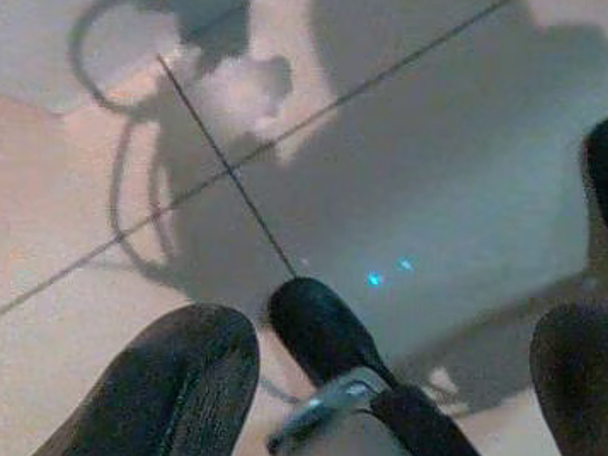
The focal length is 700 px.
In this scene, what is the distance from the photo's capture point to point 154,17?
1.822 feet

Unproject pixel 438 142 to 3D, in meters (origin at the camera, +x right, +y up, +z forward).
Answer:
(0.122, 0.076, 0.622)

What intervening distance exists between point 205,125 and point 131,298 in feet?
0.565

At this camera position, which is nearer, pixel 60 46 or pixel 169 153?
pixel 60 46

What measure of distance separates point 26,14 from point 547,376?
43.8cm

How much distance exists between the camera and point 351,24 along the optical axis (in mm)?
620

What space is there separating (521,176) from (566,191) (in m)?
0.044

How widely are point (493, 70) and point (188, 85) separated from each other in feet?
0.893

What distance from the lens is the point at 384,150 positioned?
624 mm

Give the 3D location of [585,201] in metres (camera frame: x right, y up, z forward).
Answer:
(0.259, 0.024, 0.622)

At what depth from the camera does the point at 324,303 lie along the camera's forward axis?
61.5 centimetres

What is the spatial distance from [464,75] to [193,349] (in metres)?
0.578

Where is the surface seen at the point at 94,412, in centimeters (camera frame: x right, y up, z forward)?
(-2.2, -1.9, 7.1)

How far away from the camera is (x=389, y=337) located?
2.088 feet

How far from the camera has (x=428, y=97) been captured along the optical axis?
620 mm

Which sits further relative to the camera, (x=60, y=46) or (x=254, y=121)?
(x=254, y=121)

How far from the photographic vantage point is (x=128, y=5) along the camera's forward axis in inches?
20.33

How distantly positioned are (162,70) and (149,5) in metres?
0.102

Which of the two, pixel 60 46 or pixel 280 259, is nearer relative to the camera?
pixel 60 46

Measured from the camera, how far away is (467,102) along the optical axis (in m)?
0.619

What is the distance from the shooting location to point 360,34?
2.035 ft
